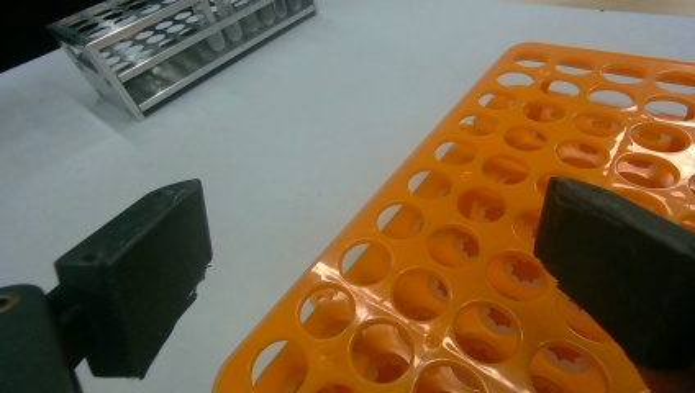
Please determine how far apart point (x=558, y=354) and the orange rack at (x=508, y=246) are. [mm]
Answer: 36 millimetres.
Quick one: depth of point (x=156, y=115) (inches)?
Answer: 12.9 inches.
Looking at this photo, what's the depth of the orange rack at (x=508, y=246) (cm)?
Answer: 12.3 centimetres.
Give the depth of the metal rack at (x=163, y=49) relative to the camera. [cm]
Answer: 31.8 centimetres.
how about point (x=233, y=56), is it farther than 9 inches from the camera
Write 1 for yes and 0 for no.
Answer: 1
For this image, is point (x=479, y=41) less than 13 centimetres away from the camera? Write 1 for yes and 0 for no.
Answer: 0
